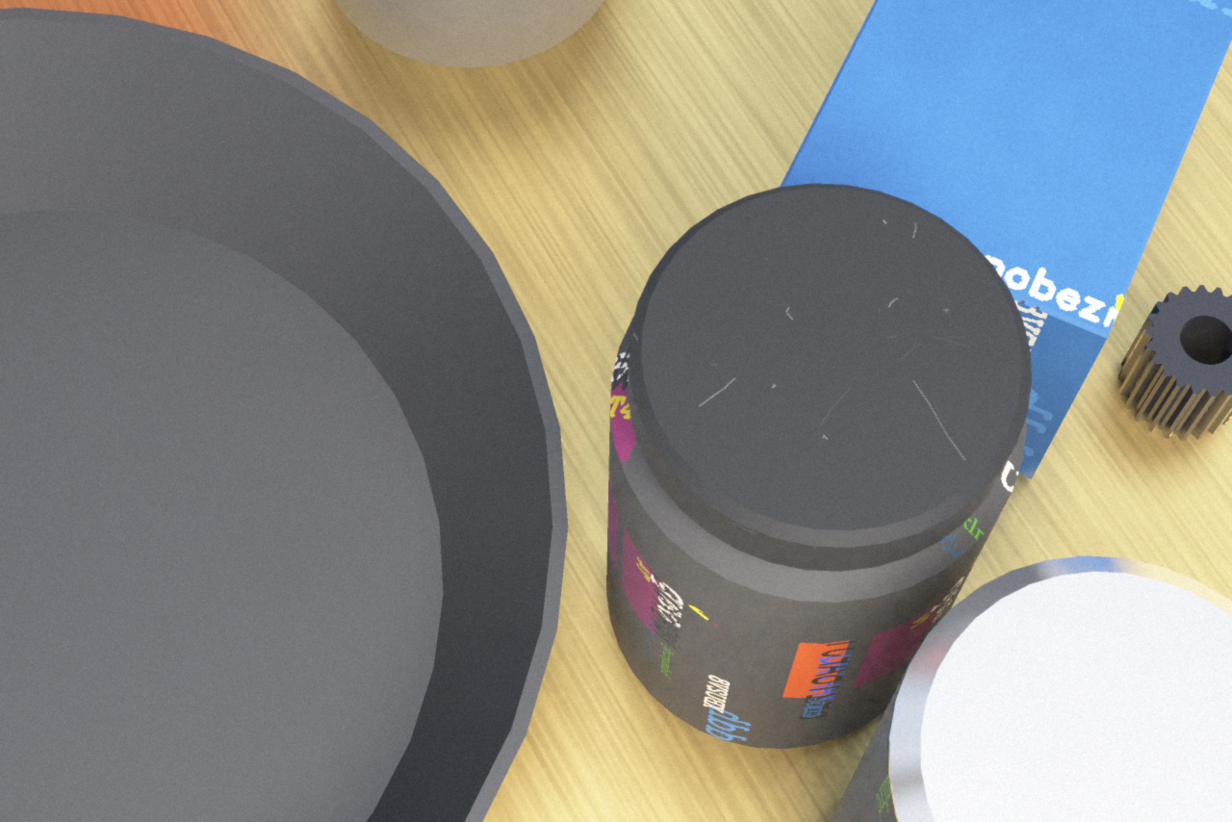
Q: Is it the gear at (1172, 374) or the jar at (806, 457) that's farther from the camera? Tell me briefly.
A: Looks like the gear.
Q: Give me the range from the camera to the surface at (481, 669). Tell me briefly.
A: The surface at (481, 669) sits about 38.9 centimetres away.
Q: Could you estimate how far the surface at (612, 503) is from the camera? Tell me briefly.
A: I'd estimate 35.5 centimetres.
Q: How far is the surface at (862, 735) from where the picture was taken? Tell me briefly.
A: It's roughly 41.1 centimetres from the lens.
